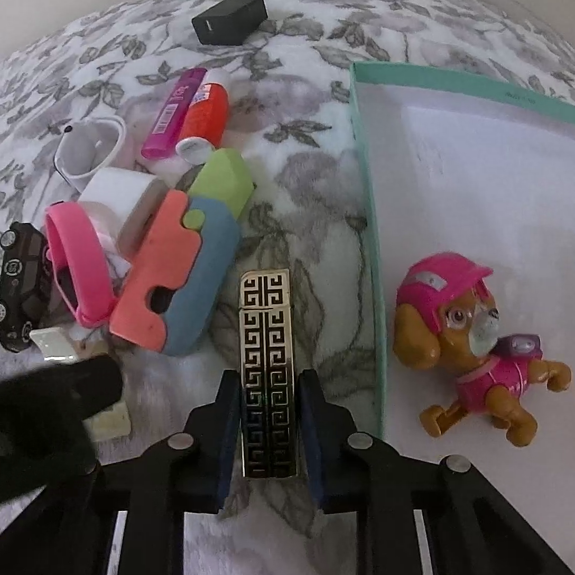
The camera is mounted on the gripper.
| the pink-capped toy dog at (466, 345) depth from viewpoint | 90 mm |
| estimated width of the gold-and-black patterned bar at (267, 324) | 20 mm |
| line length the pink-capped toy dog at (466, 345) to the gold-and-black patterned bar at (267, 324) | 73 mm |
